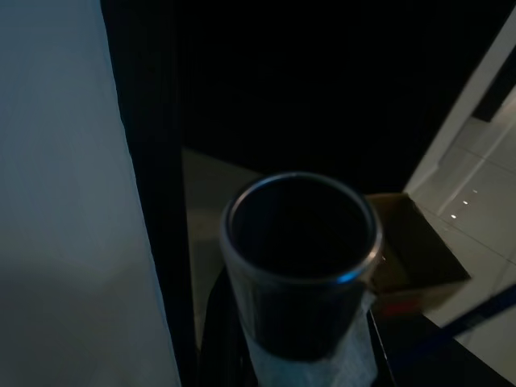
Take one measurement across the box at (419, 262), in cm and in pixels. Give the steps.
Physical size ≈ 27.2 cm
Opposite edges: (416, 207), (422, 310)
Size in the image = √((422 - 416)² + (310 - 207)²) = 103 px
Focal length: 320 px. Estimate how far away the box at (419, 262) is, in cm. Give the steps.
Distance from the camera = focal length · physical size / size in the image = 320 · 27.2 / 103 = 84.5 cm
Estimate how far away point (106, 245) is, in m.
0.23
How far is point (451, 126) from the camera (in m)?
0.87
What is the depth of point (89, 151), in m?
0.18
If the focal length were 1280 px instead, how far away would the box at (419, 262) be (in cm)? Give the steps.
Distance from the camera = focal length · physical size / size in the image = 1280 · 27.2 / 103 = 338.0 cm
